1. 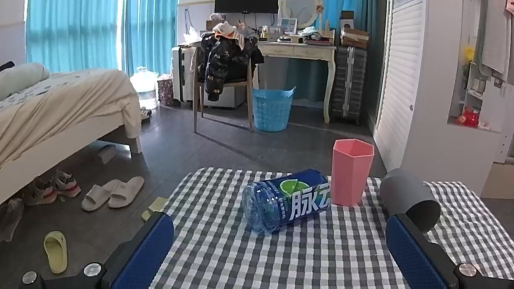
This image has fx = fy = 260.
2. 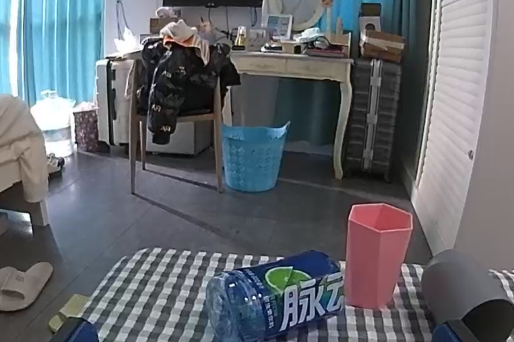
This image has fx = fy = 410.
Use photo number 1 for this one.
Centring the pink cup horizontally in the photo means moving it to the left.
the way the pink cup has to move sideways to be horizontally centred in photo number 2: left.
